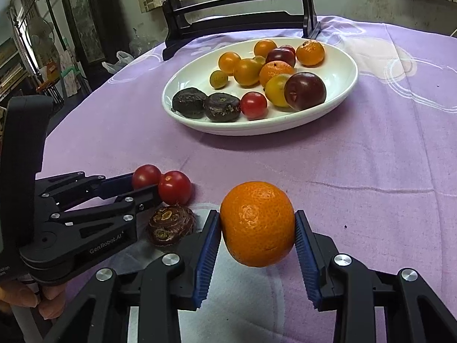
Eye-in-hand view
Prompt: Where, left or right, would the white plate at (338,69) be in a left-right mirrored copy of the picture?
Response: Left.

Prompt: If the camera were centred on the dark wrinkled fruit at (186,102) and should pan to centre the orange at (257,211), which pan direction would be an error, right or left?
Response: Left.

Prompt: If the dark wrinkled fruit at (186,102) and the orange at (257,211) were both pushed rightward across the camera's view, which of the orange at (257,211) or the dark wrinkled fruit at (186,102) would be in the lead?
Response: The orange.

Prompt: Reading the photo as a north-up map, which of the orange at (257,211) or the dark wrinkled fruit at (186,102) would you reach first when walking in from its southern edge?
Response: The orange.

